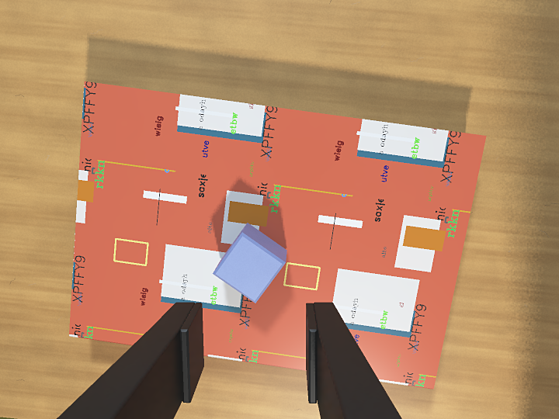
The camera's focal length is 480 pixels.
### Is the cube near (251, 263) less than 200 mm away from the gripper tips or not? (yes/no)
yes

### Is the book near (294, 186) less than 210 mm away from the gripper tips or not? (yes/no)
yes

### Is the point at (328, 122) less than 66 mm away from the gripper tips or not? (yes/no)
no

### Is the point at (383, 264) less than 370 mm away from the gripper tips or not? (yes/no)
yes

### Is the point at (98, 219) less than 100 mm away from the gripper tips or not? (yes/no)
no

